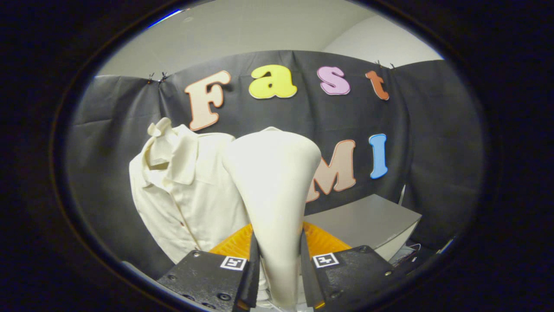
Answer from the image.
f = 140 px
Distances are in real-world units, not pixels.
[INFO] measured distance the spot at column 271, row 63 to the spot at column 326, row 185: 33.1 inches
[INFO] the spot at column 186, row 139 or the spot at column 175, row 97 farther away: the spot at column 175, row 97
[INFO] camera-to-spot at column 214, row 207 distance: 10.6 inches
[INFO] depth to the spot at column 271, row 63: 23.4 inches
